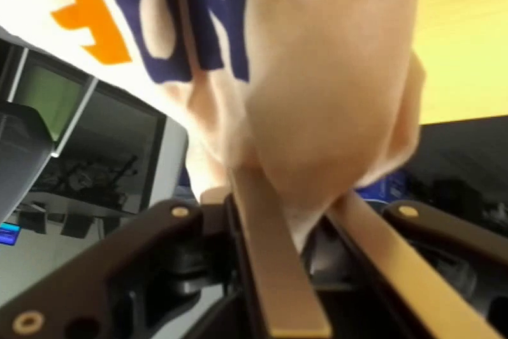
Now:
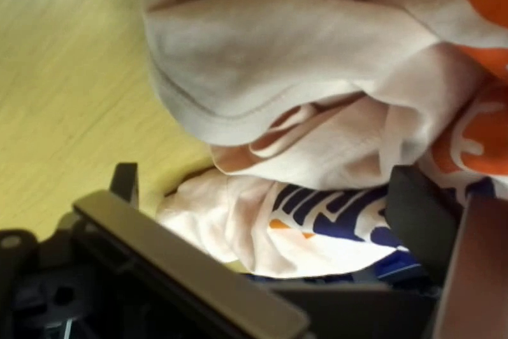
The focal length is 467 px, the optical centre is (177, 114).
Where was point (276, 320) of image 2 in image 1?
on the gripper
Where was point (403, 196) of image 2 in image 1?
on the gripper
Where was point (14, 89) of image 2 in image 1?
out of view
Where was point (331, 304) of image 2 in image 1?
on the gripper
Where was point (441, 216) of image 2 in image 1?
on the gripper
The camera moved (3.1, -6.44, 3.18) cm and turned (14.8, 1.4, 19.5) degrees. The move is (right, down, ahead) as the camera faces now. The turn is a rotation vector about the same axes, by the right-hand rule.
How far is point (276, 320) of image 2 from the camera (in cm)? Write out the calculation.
Same point in image 1: it moves with the camera, so can't triangulate
Estimated depth: about 7.2 cm
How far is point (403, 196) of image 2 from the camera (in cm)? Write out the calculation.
Same point in image 1: it moves with the camera, so can't triangulate
Estimated depth: about 15.0 cm
